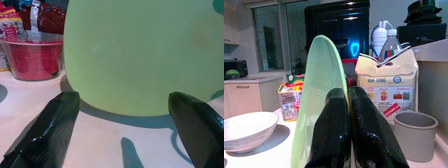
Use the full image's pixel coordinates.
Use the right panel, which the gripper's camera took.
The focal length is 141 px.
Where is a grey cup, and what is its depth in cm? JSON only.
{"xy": [415, 134], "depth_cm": 28.1}
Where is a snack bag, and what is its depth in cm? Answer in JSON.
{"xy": [386, 84], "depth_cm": 35.1}
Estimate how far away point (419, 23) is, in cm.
85.7
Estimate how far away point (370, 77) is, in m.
0.365
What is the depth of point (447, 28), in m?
0.830
